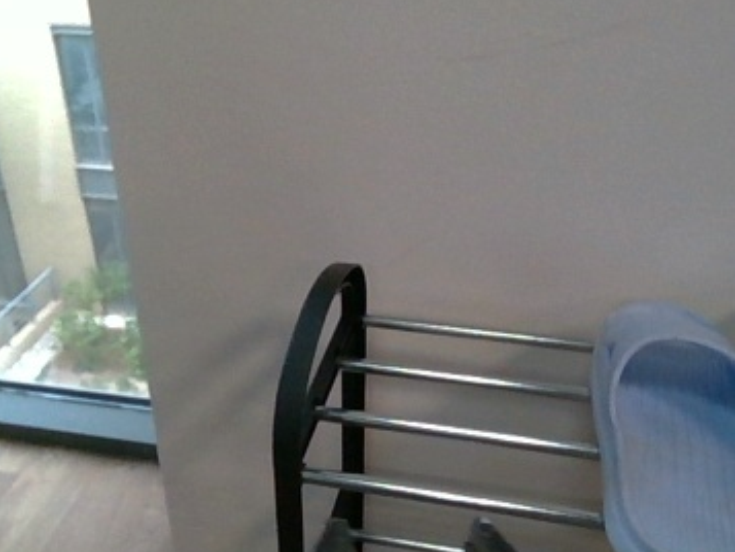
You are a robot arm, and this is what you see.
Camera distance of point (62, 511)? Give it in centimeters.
110.3cm

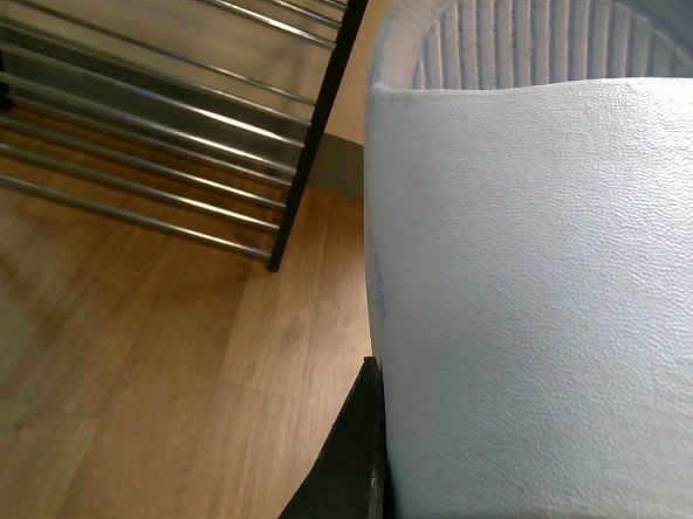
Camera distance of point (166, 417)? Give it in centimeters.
52.6cm

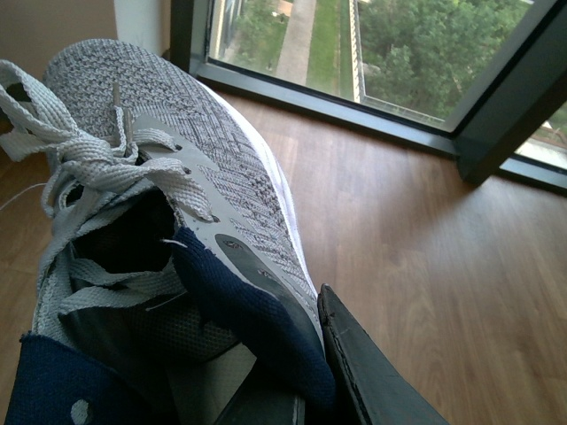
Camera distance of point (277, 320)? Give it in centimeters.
6.2cm

